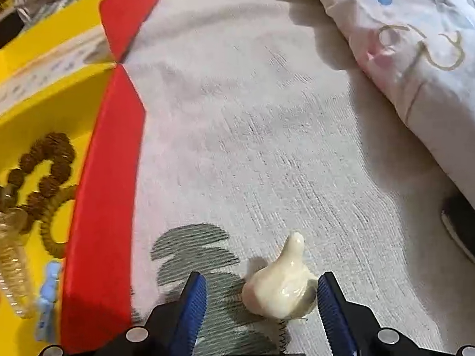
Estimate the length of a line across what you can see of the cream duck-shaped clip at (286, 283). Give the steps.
True size ≈ 2.8 cm
Edges: (267, 265), (313, 309)
Size in pixels = √((313 − 267)² + (309 − 265)²) = 64 px
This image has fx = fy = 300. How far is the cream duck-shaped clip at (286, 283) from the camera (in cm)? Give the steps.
Depth = focal length × true size / size in pixels = 300 × 2.8 / 64 = 13.1 cm
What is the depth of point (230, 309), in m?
0.149
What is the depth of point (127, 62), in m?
0.266
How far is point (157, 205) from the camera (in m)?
0.185
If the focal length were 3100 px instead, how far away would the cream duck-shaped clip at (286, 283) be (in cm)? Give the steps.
Depth = focal length × true size / size in pixels = 3100 × 2.8 / 64 = 135.6 cm
